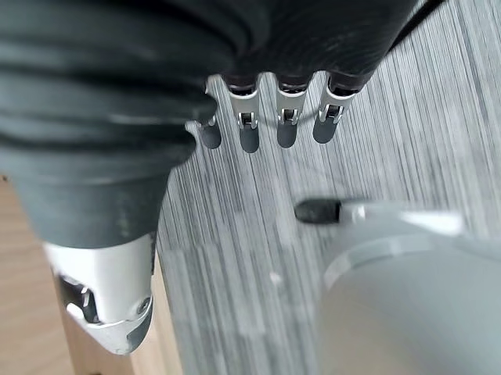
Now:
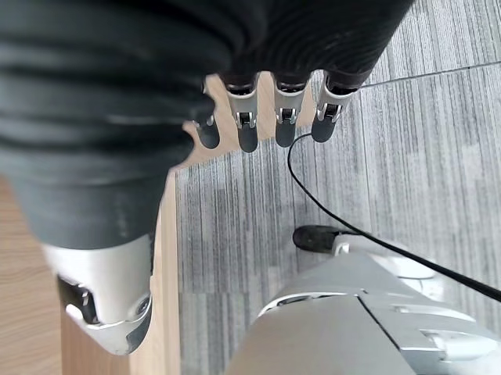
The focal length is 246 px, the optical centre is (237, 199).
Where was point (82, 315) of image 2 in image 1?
on the gripper
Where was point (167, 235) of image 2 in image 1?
hidden
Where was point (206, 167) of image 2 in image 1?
hidden
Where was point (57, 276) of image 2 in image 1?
on the gripper
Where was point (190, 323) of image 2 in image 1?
[173, 279]
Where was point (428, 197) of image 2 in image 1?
[367, 117]
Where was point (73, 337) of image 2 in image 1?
hidden
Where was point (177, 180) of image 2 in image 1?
hidden
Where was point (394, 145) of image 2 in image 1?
hidden
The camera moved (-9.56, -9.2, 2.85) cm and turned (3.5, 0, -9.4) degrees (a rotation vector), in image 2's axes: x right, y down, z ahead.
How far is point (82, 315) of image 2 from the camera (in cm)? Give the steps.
In image 1: it moves with the camera, so can't triangulate
Depth ≈ 7.6 cm
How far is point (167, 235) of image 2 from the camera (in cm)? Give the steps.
In image 1: hidden, so can't triangulate
Depth ≈ 65.6 cm
